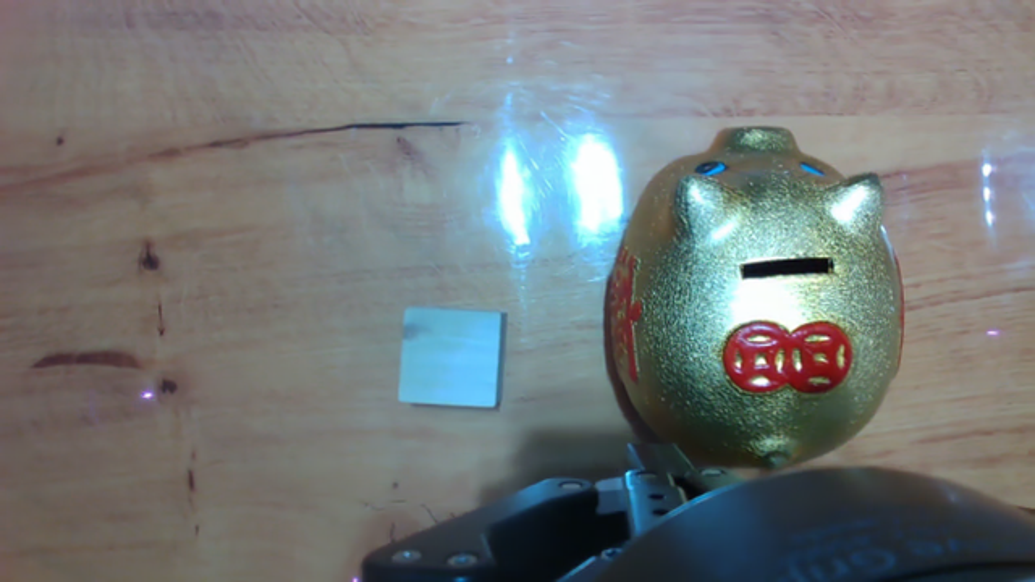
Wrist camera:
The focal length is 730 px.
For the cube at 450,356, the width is 52 millimetres.
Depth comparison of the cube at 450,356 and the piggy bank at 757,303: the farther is the cube.
